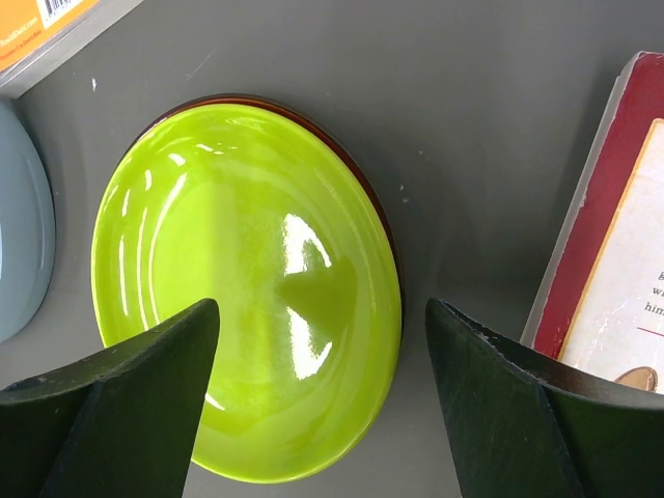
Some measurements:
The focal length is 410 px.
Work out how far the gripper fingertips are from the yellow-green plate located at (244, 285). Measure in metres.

0.042

